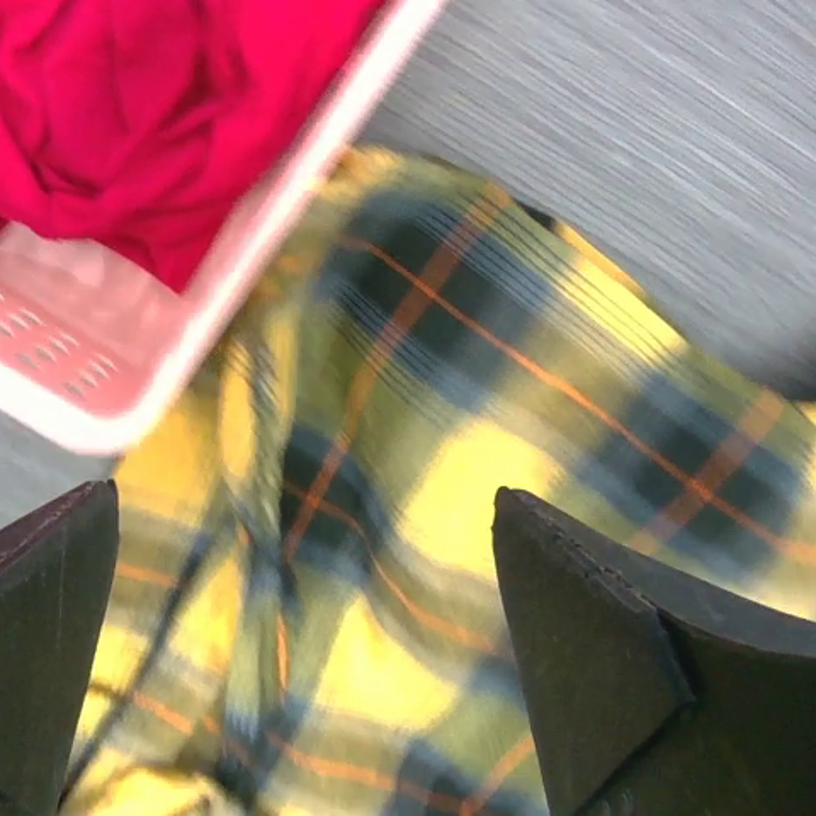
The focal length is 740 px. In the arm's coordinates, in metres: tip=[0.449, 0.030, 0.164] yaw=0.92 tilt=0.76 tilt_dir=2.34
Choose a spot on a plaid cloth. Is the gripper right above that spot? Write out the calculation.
Plaid cloth: at (449, 361)
Going straight down, the gripper lands at: (265, 430)
Error right in the image ≈ 0.060 m
Error up in the image ≈ 0.023 m
Image right, in the arm's axes = (cos(yaw), sin(yaw)) = (cos(0.92), sin(0.92)) = (0.606, 0.796)
Image up, in the arm's axes = (-sin(yaw), cos(yaw)) = (-0.796, 0.606)
Move = error right × image right + error up × image up = 0.060 × (0.606, 0.796) + 0.023 × (-0.796, 0.606) = (0.018, 0.062) m
Goal = tip + move = (0.449, 0.030) + (0.018, 0.062) = (0.467, 0.092) m
Distance to move = √(0.018² + 0.062²) = 0.065 m
Lined up (within 0.02 m)? 0.065 ≥ 0.02, so no
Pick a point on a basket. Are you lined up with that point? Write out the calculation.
Basket: at (17, 352)
Going straight down, the gripper lands at: (265, 430)
Error right in the image ≈ -0.073 m
Error up in the image ≈ 0.028 m
Image right, in the arm's axes = (cos(yaw), sin(yaw)) = (cos(0.92), sin(0.92)) = (0.606, 0.796)
Image up, in the arm's axes = (-sin(yaw), cos(yaw)) = (-0.796, 0.606)
Move = error right × image right + error up × image up = -0.073 × (0.606, 0.796) + 0.028 × (-0.796, 0.606) = (-0.067, -0.041) m
Goal = tip + move = (0.449, 0.030) + (-0.067, -0.041) = (0.382, -0.011) m
Distance to move = √((-0.067)² + (-0.041)²) = 0.079 m
Lined up (within 0.02 m)? 0.079 ≥ 0.02, so no
